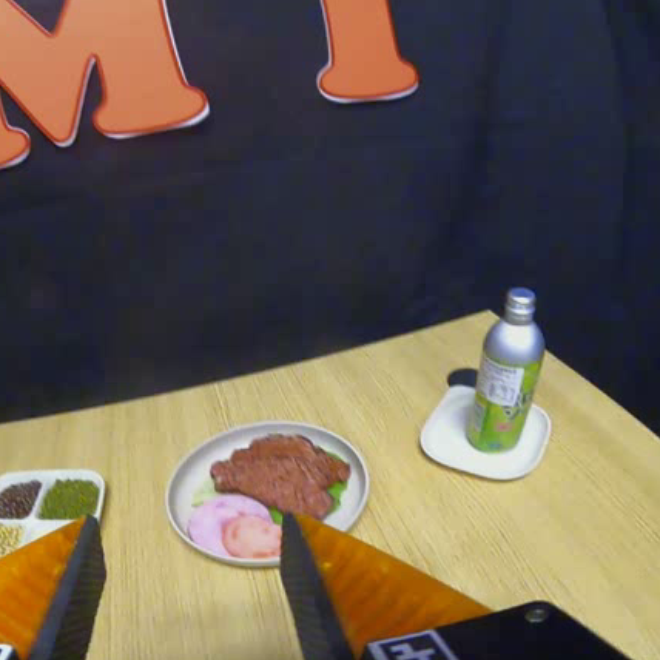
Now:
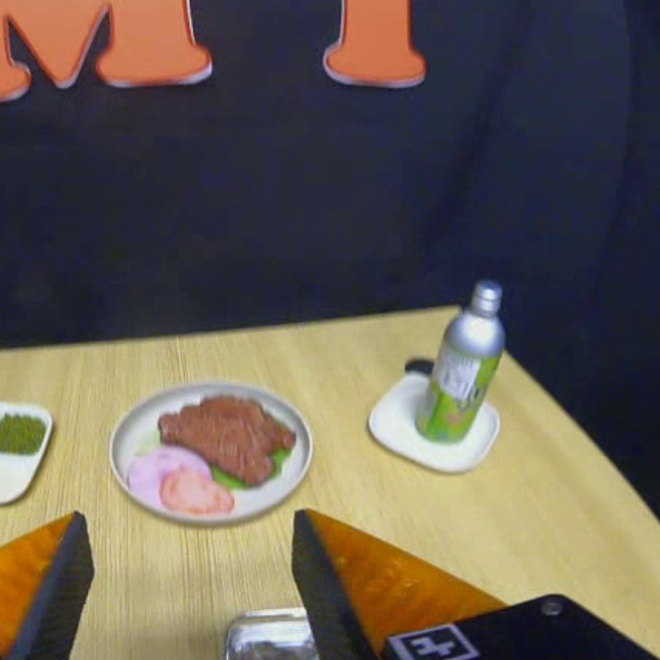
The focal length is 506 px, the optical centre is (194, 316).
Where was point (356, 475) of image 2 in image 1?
[416, 497]
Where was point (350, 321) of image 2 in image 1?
[386, 342]
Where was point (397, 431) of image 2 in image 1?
[449, 447]
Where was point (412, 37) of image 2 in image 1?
[398, 46]
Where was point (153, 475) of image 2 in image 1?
[213, 524]
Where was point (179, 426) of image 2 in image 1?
[232, 472]
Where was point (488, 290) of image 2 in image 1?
[520, 297]
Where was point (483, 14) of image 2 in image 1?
[460, 14]
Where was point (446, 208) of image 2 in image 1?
[461, 216]
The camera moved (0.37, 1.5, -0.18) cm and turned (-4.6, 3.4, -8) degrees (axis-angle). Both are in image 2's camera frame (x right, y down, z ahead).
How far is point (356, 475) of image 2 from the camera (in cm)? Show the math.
Match in image 1: (416, 497)
Lens distortion: too large to triangulate
Estimated depth ≈ 46.9 cm
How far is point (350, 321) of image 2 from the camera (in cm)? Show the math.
Match in image 1: (386, 342)
Lens distortion: too large to triangulate
Estimated depth ≈ 77.8 cm
